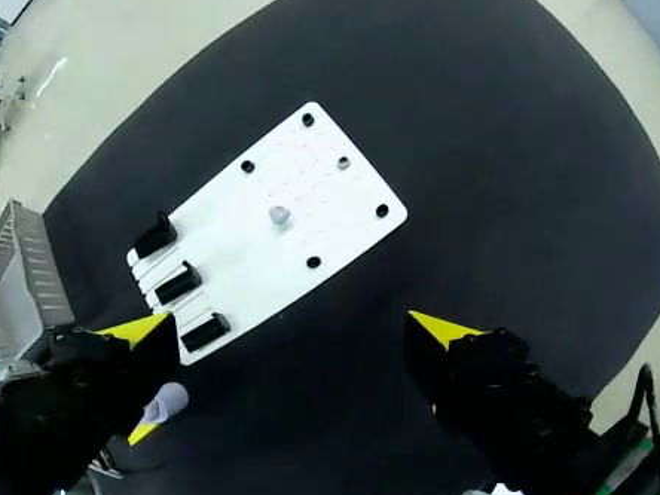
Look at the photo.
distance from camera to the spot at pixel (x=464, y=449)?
27.1 centimeters
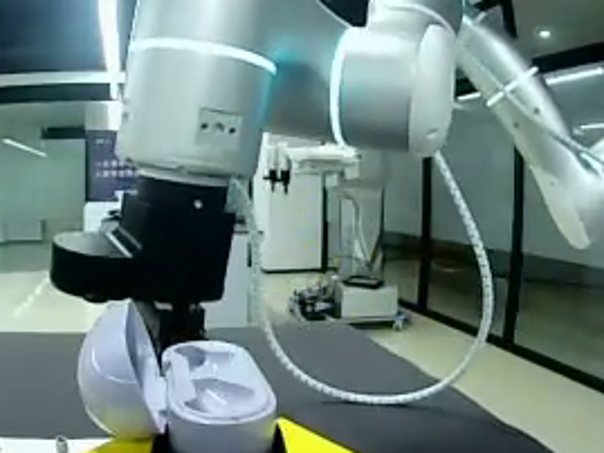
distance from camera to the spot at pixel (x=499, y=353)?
252.9 centimeters
